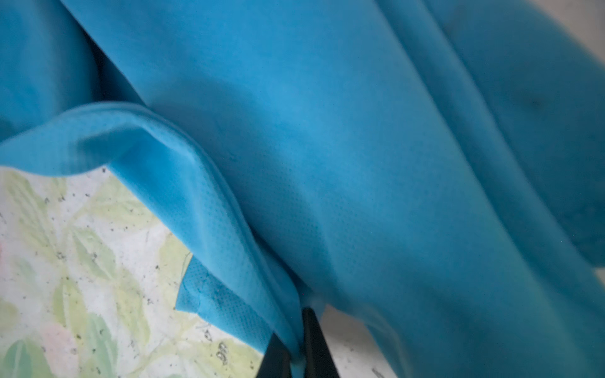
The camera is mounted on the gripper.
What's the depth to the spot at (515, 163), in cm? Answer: approx. 7.9 cm
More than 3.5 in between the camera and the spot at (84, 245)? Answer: yes
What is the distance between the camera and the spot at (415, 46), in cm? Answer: approx. 8.0 cm
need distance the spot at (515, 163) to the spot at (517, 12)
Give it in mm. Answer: approx. 48 mm
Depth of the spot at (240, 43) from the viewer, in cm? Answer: approx. 8.1 cm
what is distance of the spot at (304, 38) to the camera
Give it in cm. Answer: approx. 7.6 cm
